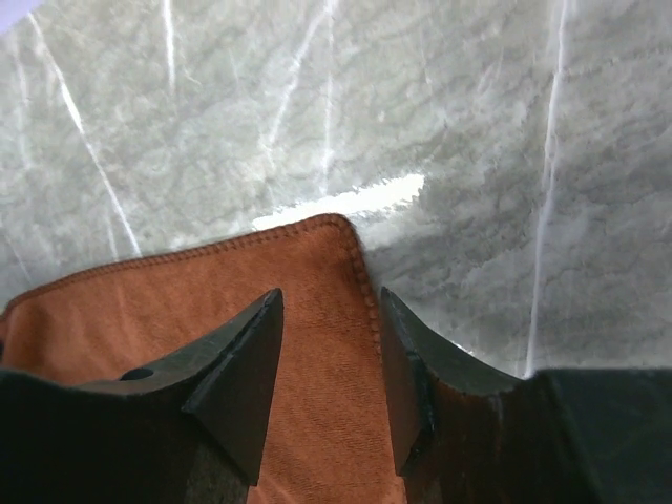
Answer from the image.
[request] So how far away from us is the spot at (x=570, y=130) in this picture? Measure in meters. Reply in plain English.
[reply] 0.123 metres or so.
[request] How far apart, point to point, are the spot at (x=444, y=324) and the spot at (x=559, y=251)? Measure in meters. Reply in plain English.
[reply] It's about 0.047 metres.
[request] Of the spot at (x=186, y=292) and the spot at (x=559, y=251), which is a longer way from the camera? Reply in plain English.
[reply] The spot at (x=186, y=292), by depth.
